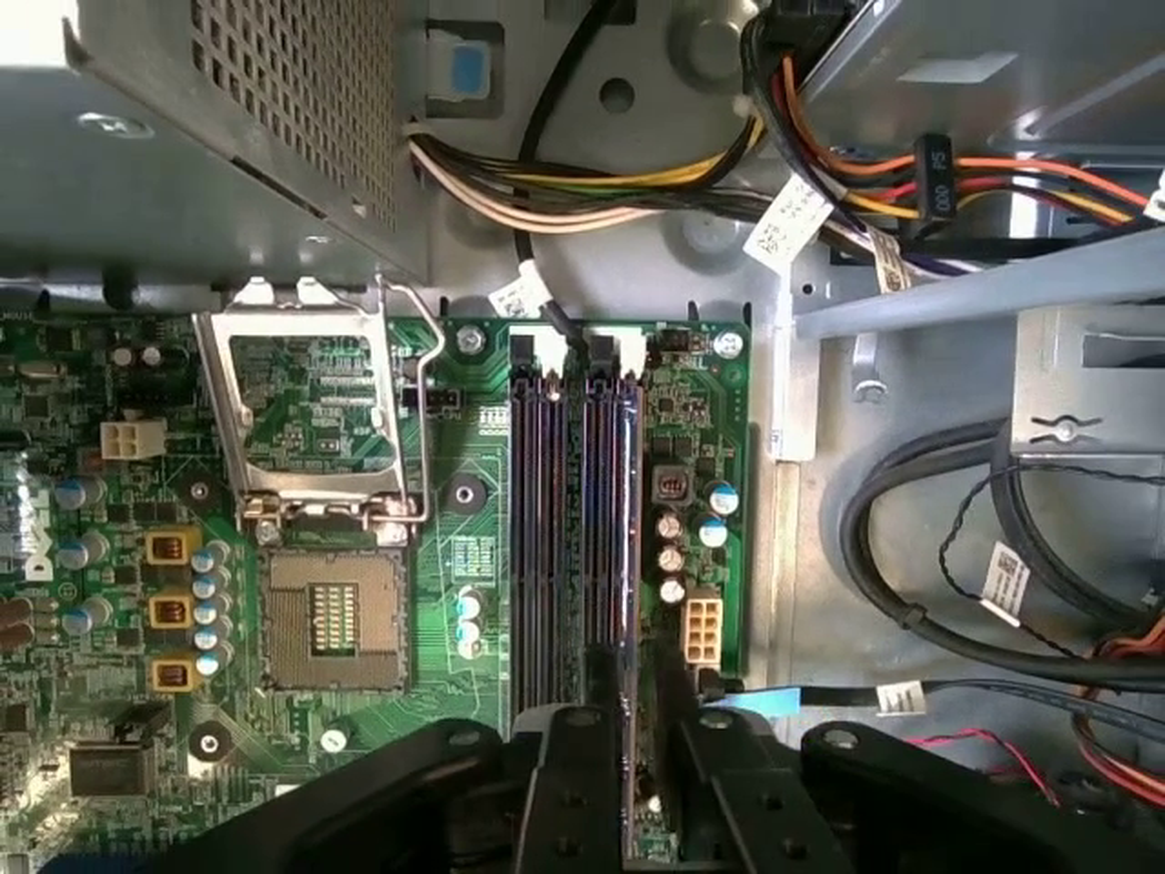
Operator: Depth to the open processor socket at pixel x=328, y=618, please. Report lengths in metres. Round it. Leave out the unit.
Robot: 0.21
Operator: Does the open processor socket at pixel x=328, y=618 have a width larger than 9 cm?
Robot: no
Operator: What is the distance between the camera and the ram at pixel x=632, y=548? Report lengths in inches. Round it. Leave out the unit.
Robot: 8
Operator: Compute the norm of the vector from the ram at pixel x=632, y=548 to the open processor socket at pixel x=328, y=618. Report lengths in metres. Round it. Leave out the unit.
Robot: 0.09
